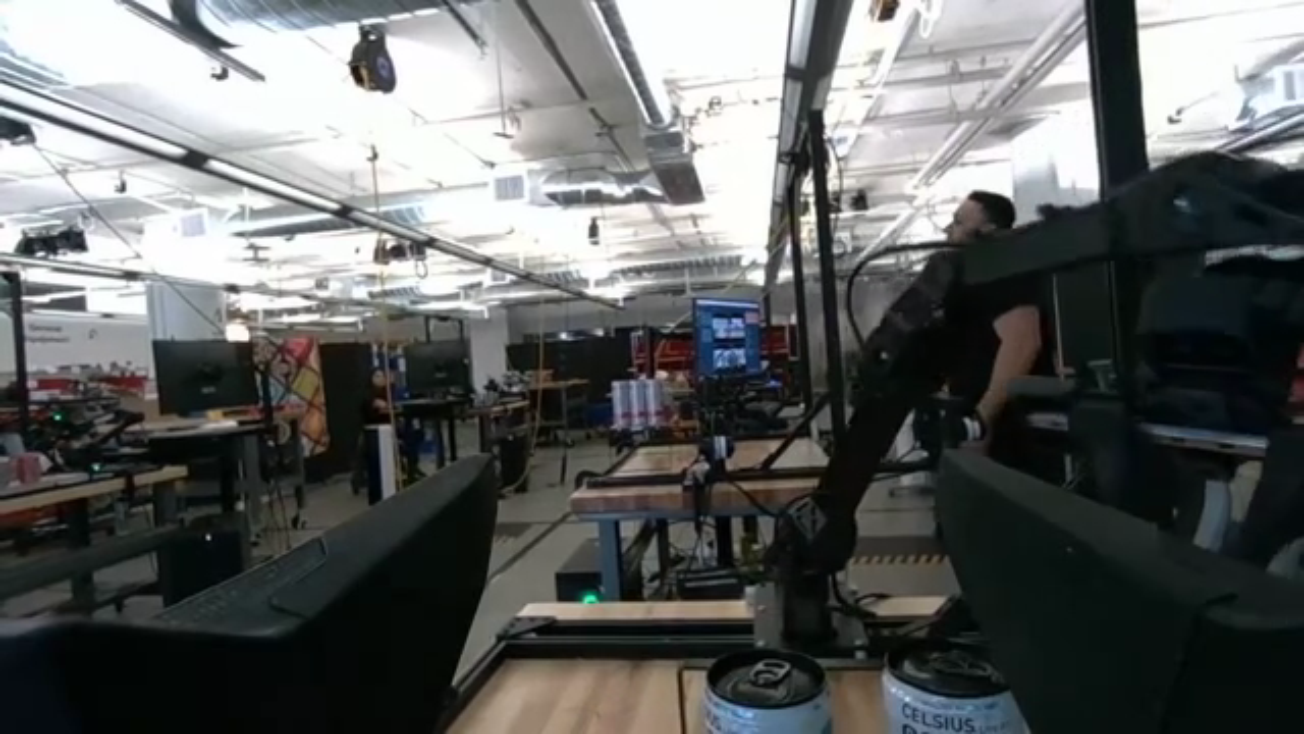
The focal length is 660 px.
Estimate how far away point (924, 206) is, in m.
5.07
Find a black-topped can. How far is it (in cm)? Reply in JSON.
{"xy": [767, 684], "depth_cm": 29.2}
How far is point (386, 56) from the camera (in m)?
3.48
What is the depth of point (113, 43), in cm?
284.8
